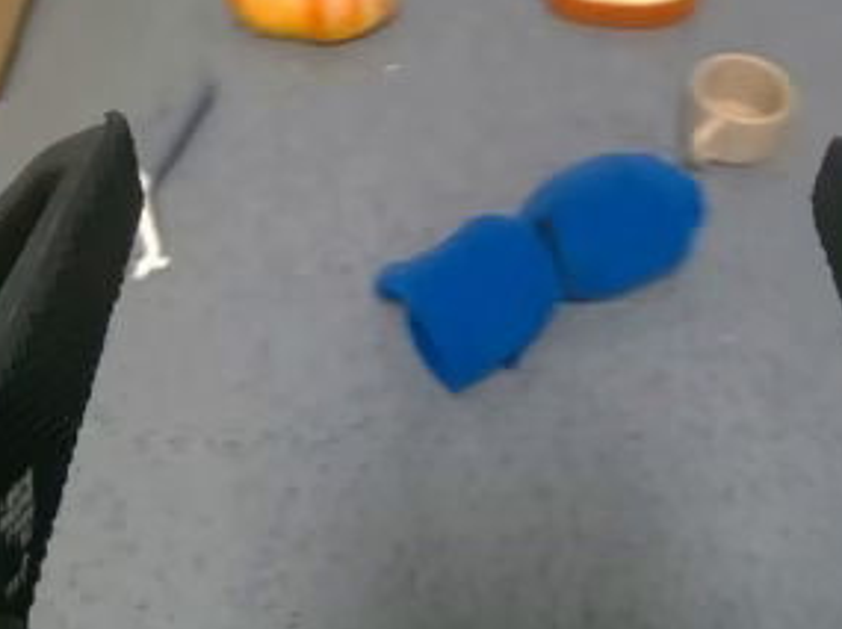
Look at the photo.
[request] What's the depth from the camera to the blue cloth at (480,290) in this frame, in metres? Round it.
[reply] 0.43 metres
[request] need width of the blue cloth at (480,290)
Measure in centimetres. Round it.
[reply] 7 centimetres
